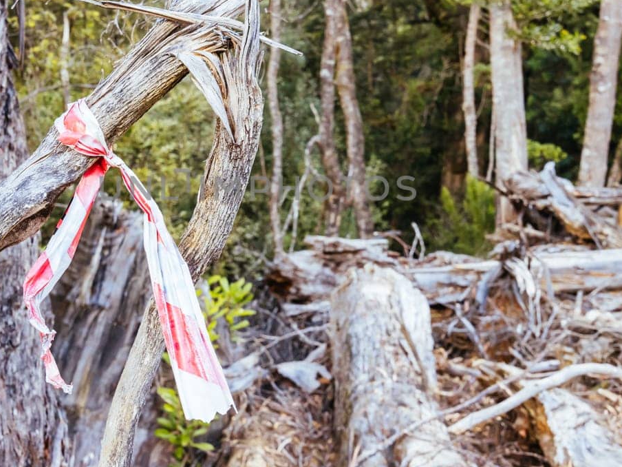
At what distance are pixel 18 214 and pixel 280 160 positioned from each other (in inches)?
230

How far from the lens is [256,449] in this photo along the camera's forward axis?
136 inches

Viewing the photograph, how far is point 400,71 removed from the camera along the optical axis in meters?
13.7

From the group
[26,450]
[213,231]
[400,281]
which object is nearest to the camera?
[213,231]

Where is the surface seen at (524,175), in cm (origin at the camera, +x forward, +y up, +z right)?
(598, 48, 176)

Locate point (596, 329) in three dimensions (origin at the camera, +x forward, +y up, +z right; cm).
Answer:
(432, -55, 166)

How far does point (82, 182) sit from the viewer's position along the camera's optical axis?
138cm

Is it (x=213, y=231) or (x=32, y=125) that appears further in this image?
(x=32, y=125)

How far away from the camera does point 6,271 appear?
232 cm

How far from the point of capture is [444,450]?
3.09 meters

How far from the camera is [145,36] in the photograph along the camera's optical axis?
1336 millimetres

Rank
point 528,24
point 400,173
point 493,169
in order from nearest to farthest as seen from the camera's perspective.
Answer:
point 528,24 → point 493,169 → point 400,173

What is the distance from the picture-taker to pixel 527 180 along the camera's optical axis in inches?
234

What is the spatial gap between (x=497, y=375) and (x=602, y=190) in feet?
10.3

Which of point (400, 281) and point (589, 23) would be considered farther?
point (589, 23)

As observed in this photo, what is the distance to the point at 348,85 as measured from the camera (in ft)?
24.2

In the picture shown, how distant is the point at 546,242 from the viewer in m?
5.79

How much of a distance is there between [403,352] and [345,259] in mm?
1436

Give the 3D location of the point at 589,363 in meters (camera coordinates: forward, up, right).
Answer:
(3.87, -0.67, 1.45)

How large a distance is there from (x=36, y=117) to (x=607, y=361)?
405 cm

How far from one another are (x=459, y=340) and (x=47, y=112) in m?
3.83

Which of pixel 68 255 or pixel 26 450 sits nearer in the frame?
pixel 68 255

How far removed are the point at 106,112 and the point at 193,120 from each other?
20.7 ft
